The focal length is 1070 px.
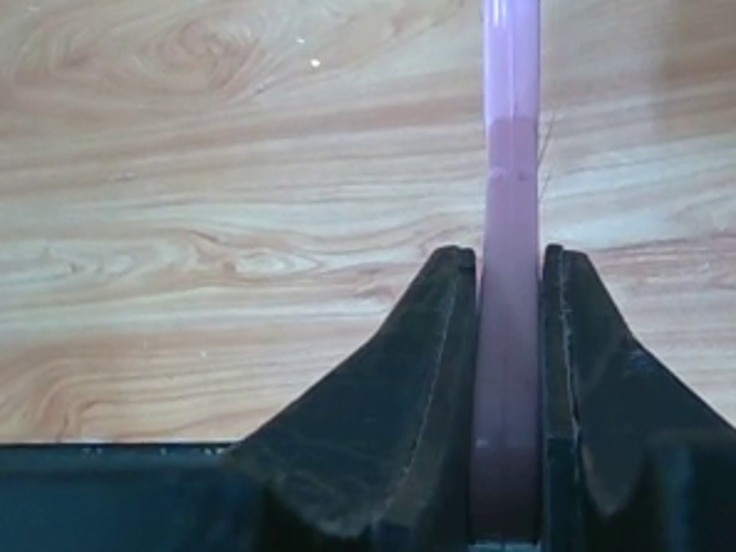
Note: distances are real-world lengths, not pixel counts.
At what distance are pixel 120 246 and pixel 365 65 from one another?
0.149 m

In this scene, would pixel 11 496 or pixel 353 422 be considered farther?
pixel 353 422

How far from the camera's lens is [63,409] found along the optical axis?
52.2 centimetres

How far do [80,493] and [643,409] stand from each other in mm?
61

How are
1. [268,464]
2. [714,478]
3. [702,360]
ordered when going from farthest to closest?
[702,360]
[268,464]
[714,478]

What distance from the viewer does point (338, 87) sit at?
0.412 metres

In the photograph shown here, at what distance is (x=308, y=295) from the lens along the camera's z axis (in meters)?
0.438

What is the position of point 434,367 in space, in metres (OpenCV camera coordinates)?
(0.007, 0.008, 0.101)

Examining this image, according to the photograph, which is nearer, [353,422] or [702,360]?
[353,422]

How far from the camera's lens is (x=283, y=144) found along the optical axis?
43.0 centimetres

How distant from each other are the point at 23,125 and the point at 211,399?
154mm

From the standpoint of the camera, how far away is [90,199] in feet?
1.604

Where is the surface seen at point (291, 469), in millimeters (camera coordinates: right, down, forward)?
(-5, 14, 80)

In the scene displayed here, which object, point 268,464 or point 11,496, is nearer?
point 11,496

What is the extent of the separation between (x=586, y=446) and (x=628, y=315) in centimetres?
29.8

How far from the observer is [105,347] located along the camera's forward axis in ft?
1.641

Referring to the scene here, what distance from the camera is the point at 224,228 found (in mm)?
453

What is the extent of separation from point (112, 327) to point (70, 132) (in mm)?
89

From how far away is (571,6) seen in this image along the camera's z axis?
356 millimetres

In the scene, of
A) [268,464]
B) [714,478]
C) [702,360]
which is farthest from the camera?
[702,360]

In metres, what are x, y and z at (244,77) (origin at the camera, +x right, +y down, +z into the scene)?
(-0.049, -0.081, 0.434)

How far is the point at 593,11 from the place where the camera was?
1.157 ft

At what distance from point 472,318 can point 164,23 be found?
35.7 centimetres
